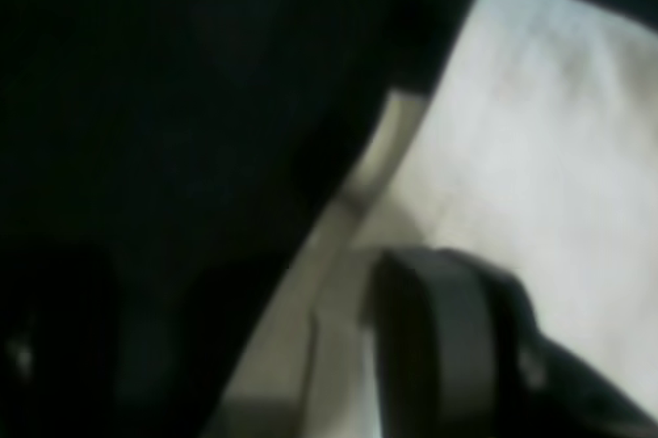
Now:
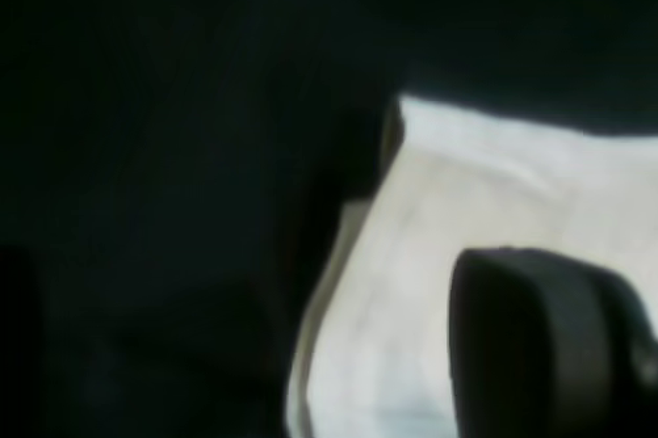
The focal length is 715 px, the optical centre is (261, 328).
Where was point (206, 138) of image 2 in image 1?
[115, 170]
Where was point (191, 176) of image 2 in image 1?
[88, 224]
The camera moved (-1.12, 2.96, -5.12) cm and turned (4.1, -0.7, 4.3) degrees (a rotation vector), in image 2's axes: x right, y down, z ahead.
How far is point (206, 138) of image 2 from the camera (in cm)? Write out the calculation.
In image 1: (115, 170)
Lens distortion: small
With the camera's turn undone = (115, 170) rotated by (-4.1, 0.7, -4.3) degrees = (116, 234)
Shift in y = 234 - 138 = 96 px
Pixels from centre = 234 - 328 = -94 px
Depth = (focal length * move down - pixels from centre * move ahead) / shift = (715 * 2.96 - (-94) * (-5.12)) / 96 = (2116.4 - 481.28) / 96 = 1635.12 / 96 = 17.0 cm
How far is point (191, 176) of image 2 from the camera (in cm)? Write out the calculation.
In image 1: (88, 224)
Lens distortion: small
With the camera's turn undone = (88, 224) rotated by (-4.1, 0.7, -4.3) degrees = (93, 289)
Shift in y = 289 - 176 = 113 px
Pixels from centre = 289 - 328 = -39 px
Depth = (focal length * move down - pixels from centre * move ahead) / shift = (715 * 2.96 - (-39) * (-5.12)) / 113 = (2116.4 - 199.68) / 113 = 1916.72 / 113 = 17.0 cm
